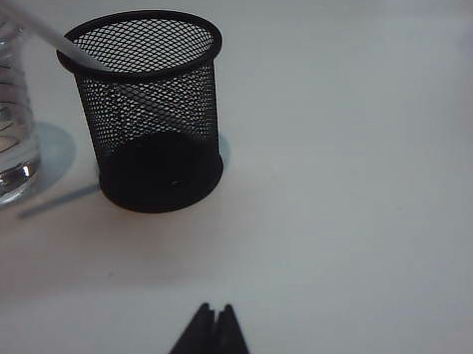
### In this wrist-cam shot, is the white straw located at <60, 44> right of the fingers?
No.

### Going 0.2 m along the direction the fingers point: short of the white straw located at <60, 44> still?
No.

